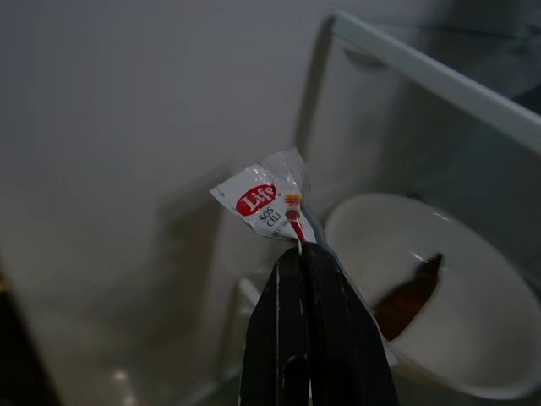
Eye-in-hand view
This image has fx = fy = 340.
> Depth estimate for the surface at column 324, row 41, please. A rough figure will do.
22 centimeters
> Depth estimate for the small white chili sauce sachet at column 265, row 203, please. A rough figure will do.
12 centimeters
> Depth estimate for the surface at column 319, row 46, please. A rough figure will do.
22 centimeters
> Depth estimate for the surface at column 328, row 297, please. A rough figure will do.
8 centimeters
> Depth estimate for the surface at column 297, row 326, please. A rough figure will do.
7 centimeters
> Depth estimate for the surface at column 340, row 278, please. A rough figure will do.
9 centimeters
